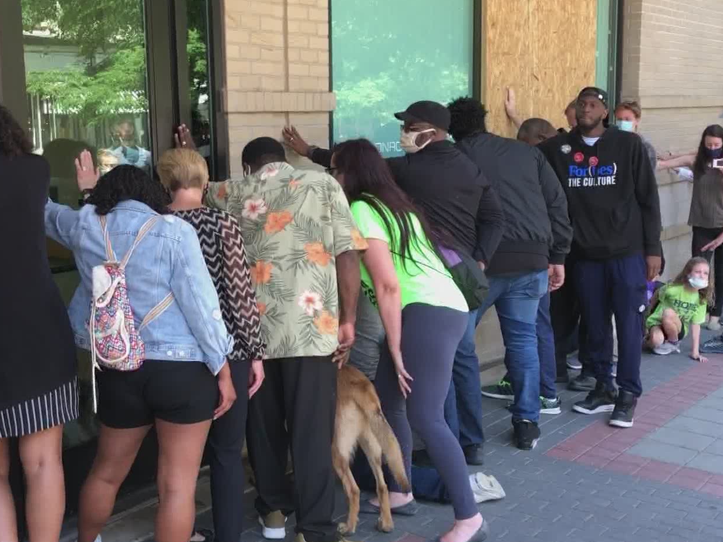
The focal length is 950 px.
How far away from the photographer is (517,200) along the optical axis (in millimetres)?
5855

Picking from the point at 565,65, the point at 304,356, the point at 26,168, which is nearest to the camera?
the point at 26,168

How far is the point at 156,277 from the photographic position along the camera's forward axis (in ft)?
11.4

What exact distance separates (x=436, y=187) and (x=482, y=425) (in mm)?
1555

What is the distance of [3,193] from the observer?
317cm

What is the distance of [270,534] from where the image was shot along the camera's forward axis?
447cm

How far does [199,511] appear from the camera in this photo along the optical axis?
4.84m

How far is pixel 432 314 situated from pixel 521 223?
1712mm

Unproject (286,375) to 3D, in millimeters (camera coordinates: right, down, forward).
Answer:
(-327, 455, 4114)

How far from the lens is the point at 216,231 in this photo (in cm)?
375

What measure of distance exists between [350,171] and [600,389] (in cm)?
321

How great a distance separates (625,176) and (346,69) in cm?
202

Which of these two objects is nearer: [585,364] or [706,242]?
[585,364]

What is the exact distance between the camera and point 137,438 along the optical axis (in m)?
3.77

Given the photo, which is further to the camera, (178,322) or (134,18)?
(134,18)

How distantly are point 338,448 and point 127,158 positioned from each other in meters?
1.91

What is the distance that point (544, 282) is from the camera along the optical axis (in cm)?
608

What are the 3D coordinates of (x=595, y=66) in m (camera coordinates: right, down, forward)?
(2.26, -1.98, 9.39)

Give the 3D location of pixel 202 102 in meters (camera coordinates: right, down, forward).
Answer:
(-0.90, -0.95, 5.28)

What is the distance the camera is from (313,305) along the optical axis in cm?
406

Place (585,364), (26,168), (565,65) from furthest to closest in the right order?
1. (565,65)
2. (585,364)
3. (26,168)

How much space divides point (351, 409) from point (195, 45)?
2229 mm

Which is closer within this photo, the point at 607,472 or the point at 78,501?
the point at 78,501
